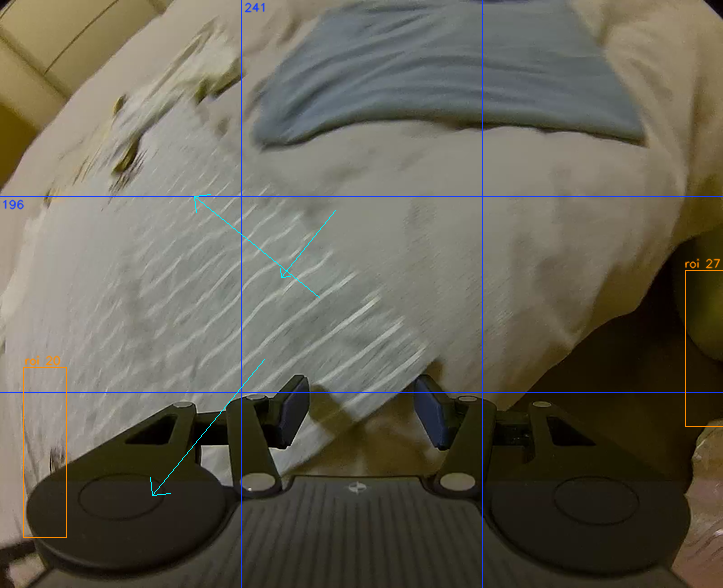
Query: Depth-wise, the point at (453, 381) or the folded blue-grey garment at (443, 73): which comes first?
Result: the point at (453, 381)
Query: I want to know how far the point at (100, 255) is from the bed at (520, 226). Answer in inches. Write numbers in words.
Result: thirteen inches
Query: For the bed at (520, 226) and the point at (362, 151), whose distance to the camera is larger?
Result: the point at (362, 151)
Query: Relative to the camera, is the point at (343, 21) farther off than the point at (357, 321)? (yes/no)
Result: yes
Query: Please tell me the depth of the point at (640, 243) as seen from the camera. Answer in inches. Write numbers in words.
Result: five inches
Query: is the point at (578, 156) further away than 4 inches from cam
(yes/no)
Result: yes
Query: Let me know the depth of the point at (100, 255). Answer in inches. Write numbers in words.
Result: ten inches
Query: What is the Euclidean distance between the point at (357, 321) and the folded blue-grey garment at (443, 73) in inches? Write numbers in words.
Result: seven inches
